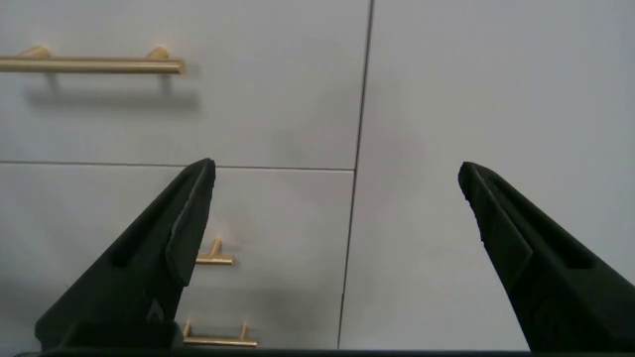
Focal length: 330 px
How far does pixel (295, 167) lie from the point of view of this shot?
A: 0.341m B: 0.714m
A
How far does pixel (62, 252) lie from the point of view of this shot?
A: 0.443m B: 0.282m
A
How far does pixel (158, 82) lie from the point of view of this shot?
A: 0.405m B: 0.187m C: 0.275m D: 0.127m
C
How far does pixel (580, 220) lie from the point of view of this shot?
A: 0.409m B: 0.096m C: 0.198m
A
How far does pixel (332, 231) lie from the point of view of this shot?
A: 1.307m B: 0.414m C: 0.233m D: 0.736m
B
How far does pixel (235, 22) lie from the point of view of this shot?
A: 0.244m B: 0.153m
A
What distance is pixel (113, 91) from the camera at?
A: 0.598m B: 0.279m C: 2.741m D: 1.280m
B
